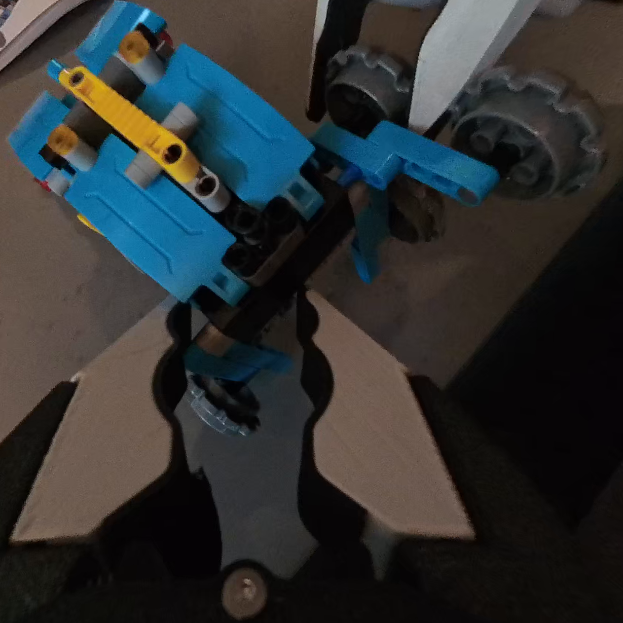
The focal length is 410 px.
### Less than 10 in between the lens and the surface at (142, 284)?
yes

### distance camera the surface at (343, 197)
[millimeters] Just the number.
126

